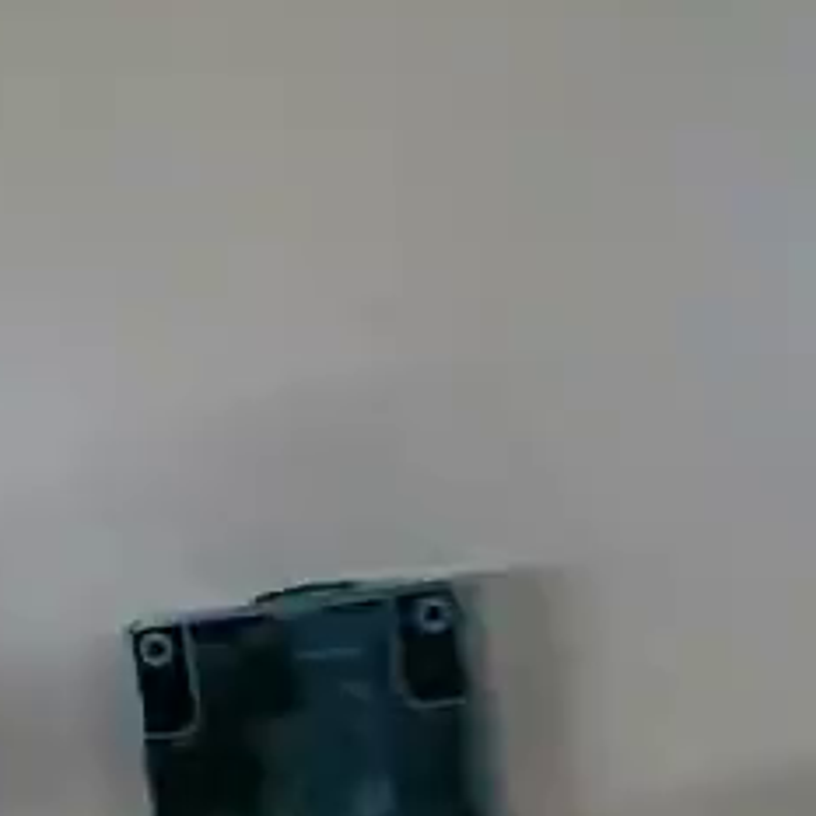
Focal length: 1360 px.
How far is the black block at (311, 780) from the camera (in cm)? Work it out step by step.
Real size ≈ 7.0 cm
Edges: (151, 798), (492, 761)
Size in pixels = √((492 - 151)² + (798 - 761)²) = 343 px
Distance = focal length · real size / size in pixels = 1360 · 7.0 / 343 = 27.8 cm
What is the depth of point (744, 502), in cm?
29.0
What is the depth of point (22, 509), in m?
0.32
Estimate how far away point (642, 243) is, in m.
0.29
